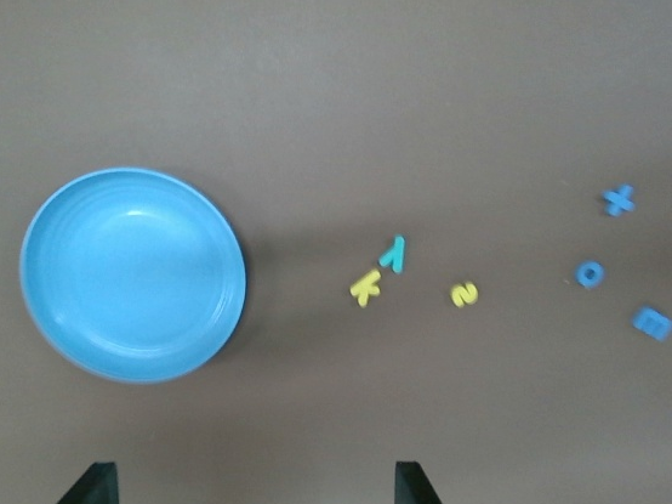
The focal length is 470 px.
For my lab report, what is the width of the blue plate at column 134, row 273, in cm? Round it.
20 cm
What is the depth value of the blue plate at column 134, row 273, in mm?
438 mm
